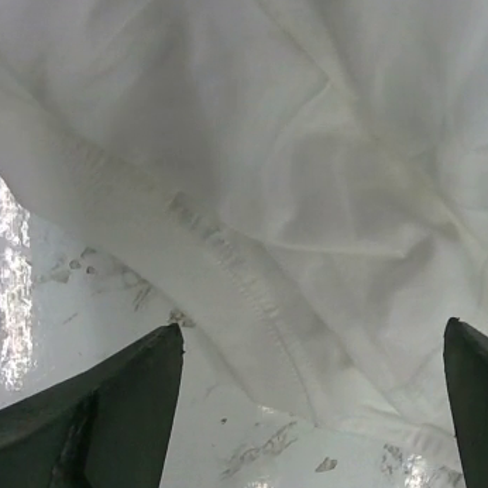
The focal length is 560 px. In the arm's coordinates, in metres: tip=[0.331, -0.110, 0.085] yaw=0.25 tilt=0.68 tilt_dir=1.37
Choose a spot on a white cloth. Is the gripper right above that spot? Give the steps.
White cloth: at (351, 138)
Spot straight below the gripper: (249, 267)
Gap right in the image ≈ 0.042 m
Gap up in the image ≈ 0.048 m
Image right, in the arm's axes = (cos(yaw), sin(yaw)) = (cos(0.25), sin(0.25)) = (0.969, 0.247)
Image up, in the arm's axes = (-sin(yaw), cos(yaw)) = (-0.247, 0.969)
Move = gap right * image right + gap up * image up = 0.042 * (0.969, 0.247) + 0.048 * (-0.247, 0.969) = (0.029, 0.057) m
Goal = tip + move = (0.331, -0.110) + (0.029, 0.057) = (0.360, -0.053) m
Distance to move = sqrt(0.029^2 + 0.057^2) = 0.064 m
Lined up (within 0.02 m)? 0.064 >= 0.02, so no
